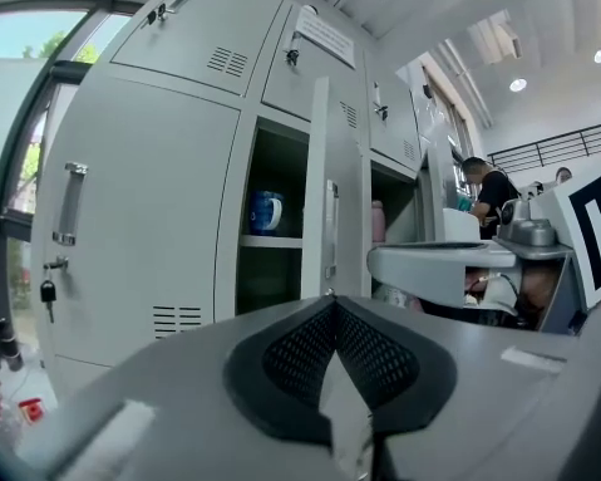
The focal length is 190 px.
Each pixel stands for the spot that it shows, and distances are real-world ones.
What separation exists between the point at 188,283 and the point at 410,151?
696 millimetres

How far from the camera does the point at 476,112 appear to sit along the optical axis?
3147 mm

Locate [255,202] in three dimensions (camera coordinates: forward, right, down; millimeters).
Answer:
(393, -96, -77)

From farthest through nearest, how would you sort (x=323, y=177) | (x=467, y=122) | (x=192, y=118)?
(x=467, y=122), (x=192, y=118), (x=323, y=177)

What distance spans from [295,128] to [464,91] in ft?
18.95

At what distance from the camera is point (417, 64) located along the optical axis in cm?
158.5

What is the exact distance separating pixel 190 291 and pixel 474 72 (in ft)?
19.81

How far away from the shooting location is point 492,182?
0.79 metres

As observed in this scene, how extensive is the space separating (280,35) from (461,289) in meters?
0.57

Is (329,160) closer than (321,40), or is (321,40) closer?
(329,160)

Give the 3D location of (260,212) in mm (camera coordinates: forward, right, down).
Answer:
(388, -83, -55)

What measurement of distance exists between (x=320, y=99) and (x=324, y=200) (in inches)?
5.06

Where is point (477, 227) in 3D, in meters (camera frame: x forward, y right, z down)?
(0.675, 0.842, -0.026)

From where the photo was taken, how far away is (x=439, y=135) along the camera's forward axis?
0.73 meters

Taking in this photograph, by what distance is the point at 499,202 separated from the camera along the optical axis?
773 mm

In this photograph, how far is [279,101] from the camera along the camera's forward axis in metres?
0.31

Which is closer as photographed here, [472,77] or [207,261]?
[207,261]

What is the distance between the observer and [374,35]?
3.194ft

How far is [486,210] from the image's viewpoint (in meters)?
0.82

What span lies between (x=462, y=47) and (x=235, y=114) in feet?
17.15

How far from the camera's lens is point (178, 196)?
24.8 cm

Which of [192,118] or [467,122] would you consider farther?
[467,122]

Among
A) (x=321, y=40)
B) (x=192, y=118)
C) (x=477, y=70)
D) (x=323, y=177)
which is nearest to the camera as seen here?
(x=323, y=177)
